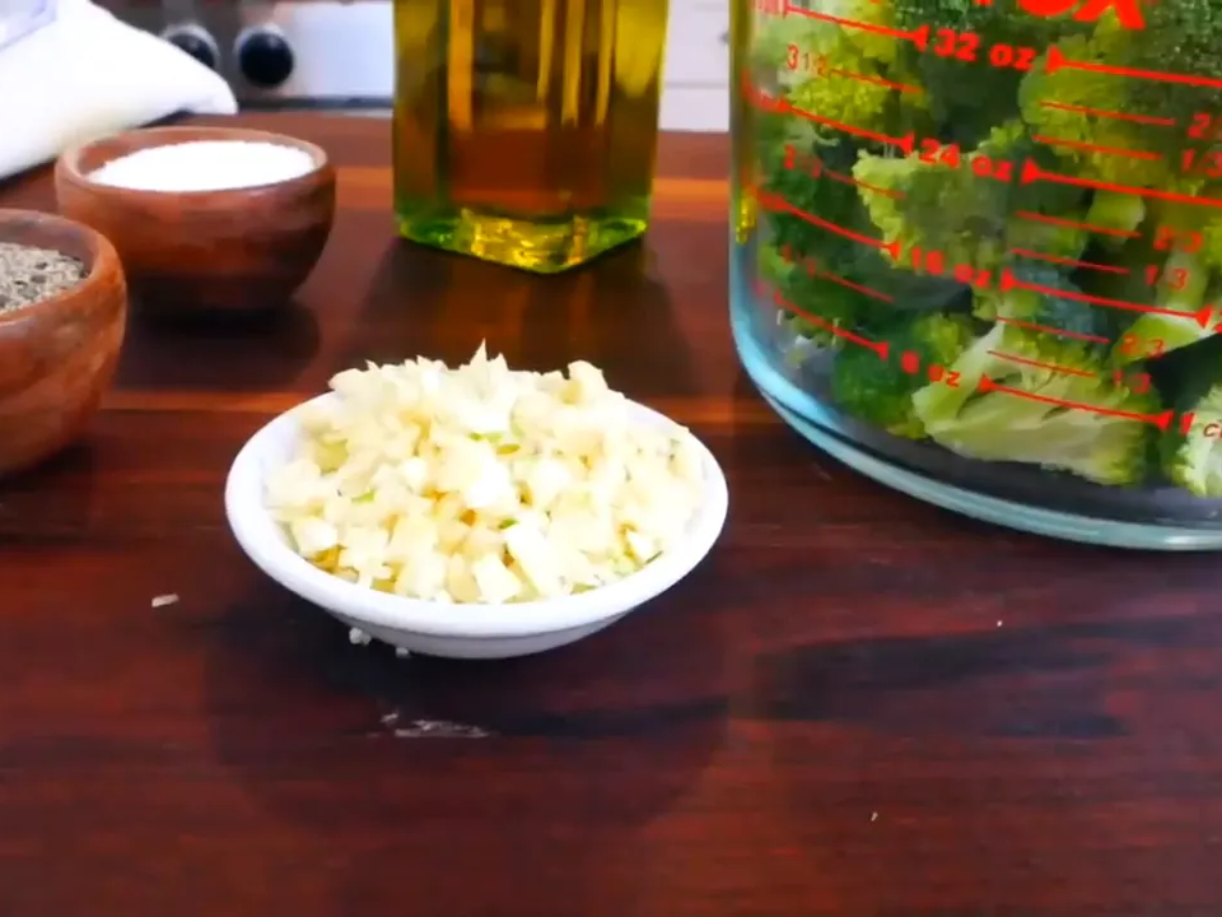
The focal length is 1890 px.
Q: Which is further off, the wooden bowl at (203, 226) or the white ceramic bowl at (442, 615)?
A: wooden bowl
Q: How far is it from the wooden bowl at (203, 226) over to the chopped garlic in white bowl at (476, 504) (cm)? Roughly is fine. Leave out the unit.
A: 15
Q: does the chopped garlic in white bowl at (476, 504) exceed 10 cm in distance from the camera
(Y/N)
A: Y
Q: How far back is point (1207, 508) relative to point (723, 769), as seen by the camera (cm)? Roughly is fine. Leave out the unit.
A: 5
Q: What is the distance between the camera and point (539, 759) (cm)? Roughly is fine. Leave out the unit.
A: 32
